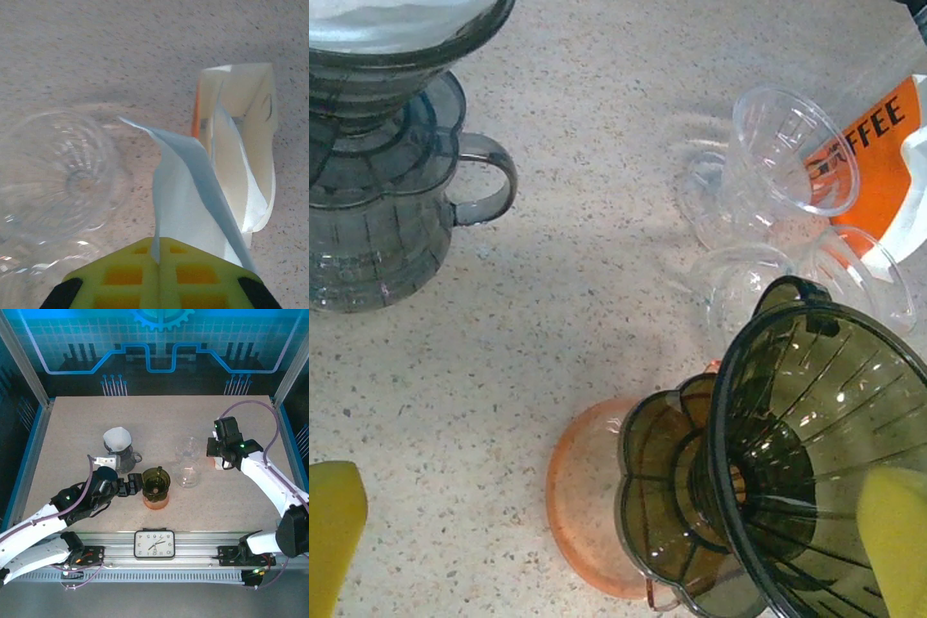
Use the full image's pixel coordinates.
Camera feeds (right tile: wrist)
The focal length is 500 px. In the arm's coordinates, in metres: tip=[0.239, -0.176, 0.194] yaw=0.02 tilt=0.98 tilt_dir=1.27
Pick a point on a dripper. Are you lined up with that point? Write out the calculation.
Dripper: pixel (835, 438)
Spot straight below the gripper: (451, 520)
Offset right in the picture ≈ 0.122 m
Offset up in the picture ≈ 0.029 m
Picture right, in the arm's axes = (cos(yaw), sin(yaw)) = (cos(0.02), sin(0.02)) = (1.000, 0.020)
Picture up, in the arm's axes = (-sin(yaw), cos(yaw)) = (-0.020, 1.000)
Move = offset right × picture right + offset up × picture up = 0.122 × (1.000, 0.020) + 0.029 × (-0.020, 1.000) = (0.121, 0.031) m
Goal = tip + move = (0.239, -0.176) + (0.121, 0.031) = (0.360, -0.145) m
Length of the move = √(0.121² + 0.031²) = 0.125 m
Lined up (within 0.02 m)? 0.125 ≥ 0.02, so no
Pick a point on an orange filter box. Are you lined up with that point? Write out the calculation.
Orange filter box: pixel (879, 161)
Spot straight below the gripper: (451, 520)
Offset right in the picture ≈ 0.289 m
Offset up in the picture ≈ 0.271 m
Picture right, in the arm's axes = (cos(yaw), sin(yaw)) = (cos(0.02), sin(0.02)) = (1.000, 0.020)
Picture up, in the arm's axes = (-sin(yaw), cos(yaw)) = (-0.020, 1.000)
Move = offset right × picture right + offset up × picture up = 0.289 × (1.000, 0.020) + 0.271 × (-0.020, 1.000) = (0.284, 0.277) m
Goal = tip + move = (0.239, -0.176) + (0.284, 0.277) = (0.523, 0.101) m
Length of the move = √(0.284² + 0.277²) = 0.397 m
Lined up (within 0.02 m)? 0.397 ≥ 0.02, so no
